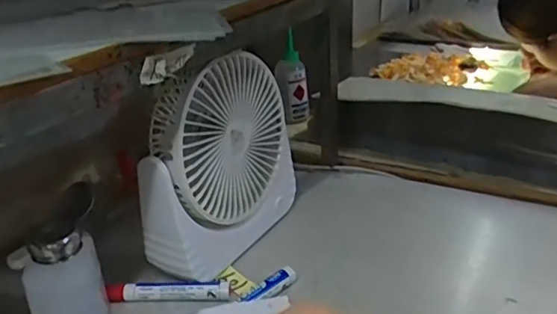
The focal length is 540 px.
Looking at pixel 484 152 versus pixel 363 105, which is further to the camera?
pixel 363 105

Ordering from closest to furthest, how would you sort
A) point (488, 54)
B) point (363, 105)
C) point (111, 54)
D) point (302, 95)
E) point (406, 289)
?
point (111, 54), point (406, 289), point (363, 105), point (302, 95), point (488, 54)

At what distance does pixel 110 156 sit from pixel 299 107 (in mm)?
351

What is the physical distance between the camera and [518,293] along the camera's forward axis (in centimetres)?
49.2

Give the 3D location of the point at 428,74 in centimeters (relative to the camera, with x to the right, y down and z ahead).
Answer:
(34.0, -18.6, 122.4)

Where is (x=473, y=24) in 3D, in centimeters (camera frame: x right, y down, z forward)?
(78.9, -53.6, 219.0)

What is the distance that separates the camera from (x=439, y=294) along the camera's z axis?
1.658 ft

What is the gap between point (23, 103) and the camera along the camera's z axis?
297mm

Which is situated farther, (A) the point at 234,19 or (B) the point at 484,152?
(B) the point at 484,152

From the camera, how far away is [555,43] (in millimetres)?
981

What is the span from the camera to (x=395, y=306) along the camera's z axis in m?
0.503

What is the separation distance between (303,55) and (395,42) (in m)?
0.859

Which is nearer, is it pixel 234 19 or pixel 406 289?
pixel 234 19

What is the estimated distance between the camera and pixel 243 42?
0.492 meters

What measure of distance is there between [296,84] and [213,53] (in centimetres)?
46.7

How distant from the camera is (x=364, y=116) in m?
0.809

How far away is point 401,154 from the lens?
80.4cm

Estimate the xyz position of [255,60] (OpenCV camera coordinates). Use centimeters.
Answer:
(-2.2, -9.4, 53.3)

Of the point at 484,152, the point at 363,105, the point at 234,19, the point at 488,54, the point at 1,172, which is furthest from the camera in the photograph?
the point at 488,54

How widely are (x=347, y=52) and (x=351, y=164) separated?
61.4 centimetres

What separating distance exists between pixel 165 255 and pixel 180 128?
0.419 ft

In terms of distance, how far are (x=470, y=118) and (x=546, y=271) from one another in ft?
0.876

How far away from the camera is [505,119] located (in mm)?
692
